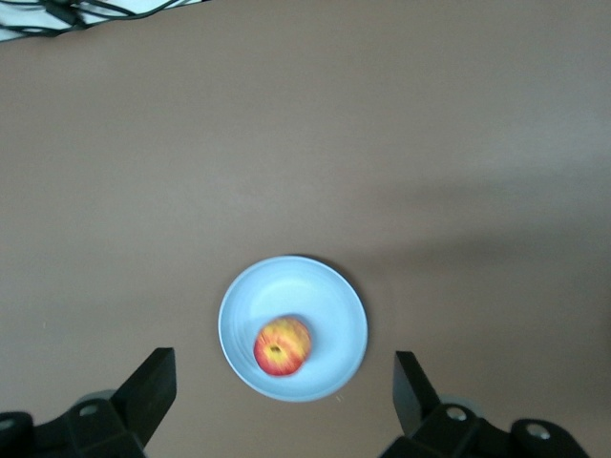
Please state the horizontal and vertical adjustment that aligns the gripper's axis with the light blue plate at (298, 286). 0.4 centimeters to the left / 4.1 centimeters down.
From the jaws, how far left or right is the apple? 2.1 centimeters to the left.
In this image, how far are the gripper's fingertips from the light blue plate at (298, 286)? Approx. 34.1 centimeters.
